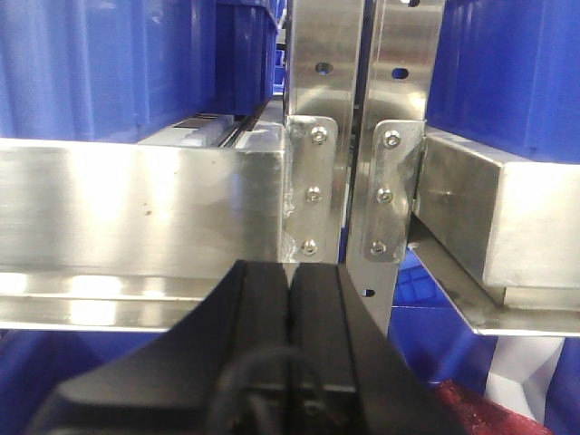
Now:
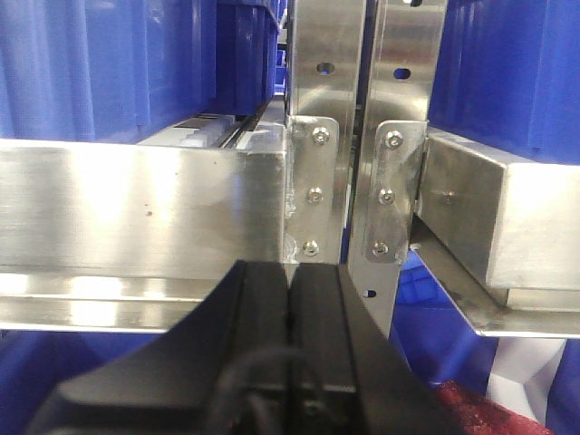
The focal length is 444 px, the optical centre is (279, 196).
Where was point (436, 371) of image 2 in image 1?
[435, 370]
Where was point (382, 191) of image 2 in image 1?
[381, 191]
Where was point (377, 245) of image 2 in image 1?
[375, 244]
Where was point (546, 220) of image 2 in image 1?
[543, 219]
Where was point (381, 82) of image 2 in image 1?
[379, 82]
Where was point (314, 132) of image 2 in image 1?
[313, 132]
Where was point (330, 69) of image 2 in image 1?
[328, 69]
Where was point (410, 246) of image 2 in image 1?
[409, 245]
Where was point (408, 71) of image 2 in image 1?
[406, 70]
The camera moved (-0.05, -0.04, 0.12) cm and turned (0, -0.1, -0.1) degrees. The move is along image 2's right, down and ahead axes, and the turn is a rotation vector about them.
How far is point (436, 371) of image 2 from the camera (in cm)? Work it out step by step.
In image 1: (435, 370)
Lens distortion: small
With the camera's turn undone = (435, 370) rotated by (0, 0.1, 0.1) degrees = (436, 370)
Parallax in y = 370 - 371 = -1 px, too small to triangulate
Depth by eye: about 90.2 cm
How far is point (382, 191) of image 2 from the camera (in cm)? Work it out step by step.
In image 1: (381, 191)
Lens distortion: small
With the camera's turn undone = (381, 191) rotated by (0, 0.1, 0.1) degrees = (382, 191)
Parallax in x = 382 - 382 = 0 px, too small to triangulate
Depth by eye: about 35.3 cm
